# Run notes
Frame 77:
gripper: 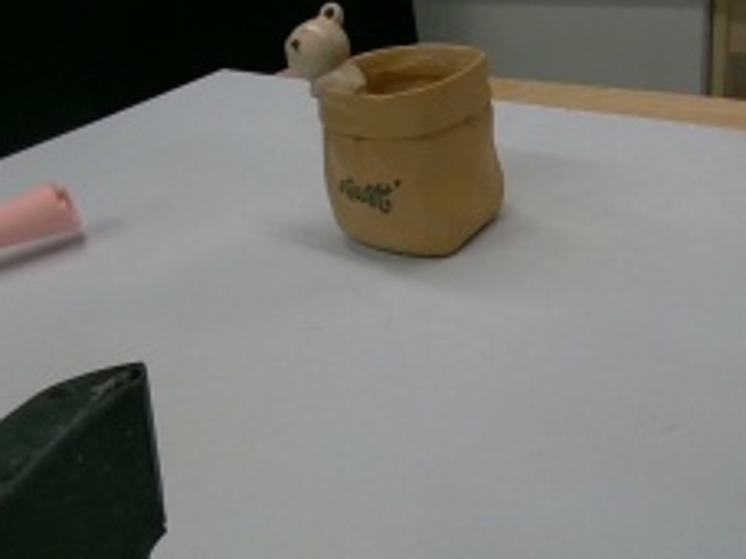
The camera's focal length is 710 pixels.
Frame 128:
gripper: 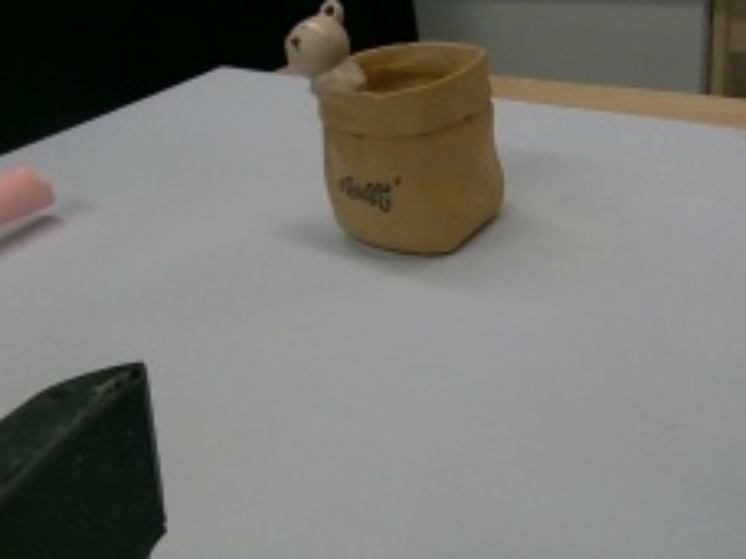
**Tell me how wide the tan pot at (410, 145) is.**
A grasp on the tan pot at (410, 145) requires a jaw opening of about 0.076 metres.

